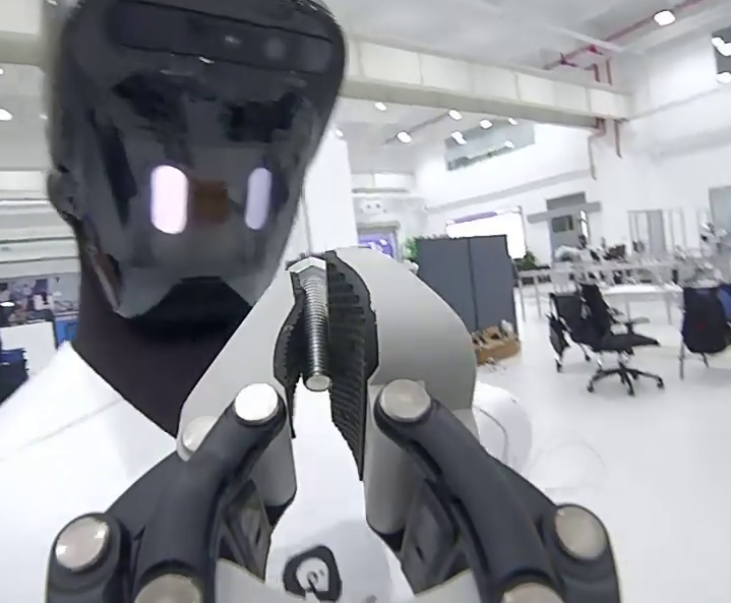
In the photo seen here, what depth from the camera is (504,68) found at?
5771mm

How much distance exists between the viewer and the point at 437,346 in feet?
0.327

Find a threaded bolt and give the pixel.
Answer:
[313,325]

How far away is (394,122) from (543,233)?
236.3 centimetres

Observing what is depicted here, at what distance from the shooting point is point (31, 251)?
17.747ft

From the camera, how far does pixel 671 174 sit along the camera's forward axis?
235.20 inches

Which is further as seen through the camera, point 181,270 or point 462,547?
point 181,270

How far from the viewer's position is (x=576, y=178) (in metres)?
6.128

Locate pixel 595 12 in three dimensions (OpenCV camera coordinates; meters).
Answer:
(2.512, -3.192, 5.217)

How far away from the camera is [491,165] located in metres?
6.339

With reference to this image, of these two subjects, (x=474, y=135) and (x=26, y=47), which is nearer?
(x=26, y=47)

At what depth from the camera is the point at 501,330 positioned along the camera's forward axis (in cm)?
412.0

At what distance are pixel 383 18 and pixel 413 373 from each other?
220.70 inches

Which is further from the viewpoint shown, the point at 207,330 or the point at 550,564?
the point at 207,330

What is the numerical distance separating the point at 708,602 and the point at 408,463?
2168 millimetres

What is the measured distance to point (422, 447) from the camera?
82 millimetres

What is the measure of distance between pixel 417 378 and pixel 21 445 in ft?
0.868

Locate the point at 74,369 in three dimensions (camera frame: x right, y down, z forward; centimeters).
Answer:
(-18.2, 4.2, 29.7)
